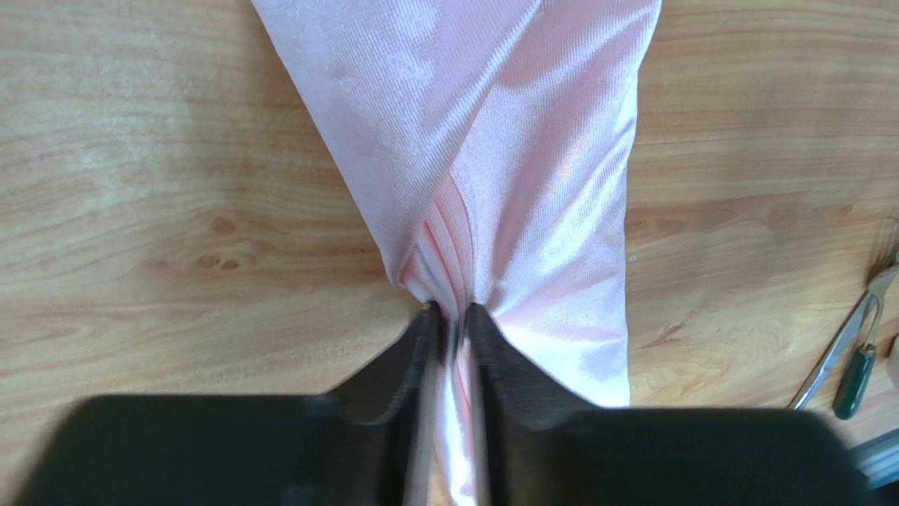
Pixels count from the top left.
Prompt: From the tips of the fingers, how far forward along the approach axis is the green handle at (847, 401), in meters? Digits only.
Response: 0.054

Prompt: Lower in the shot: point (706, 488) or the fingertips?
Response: Point (706, 488).

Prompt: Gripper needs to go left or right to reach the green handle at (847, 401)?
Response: right

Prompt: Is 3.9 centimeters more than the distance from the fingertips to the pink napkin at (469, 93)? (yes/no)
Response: No.

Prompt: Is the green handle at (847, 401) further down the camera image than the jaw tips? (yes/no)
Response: Yes.

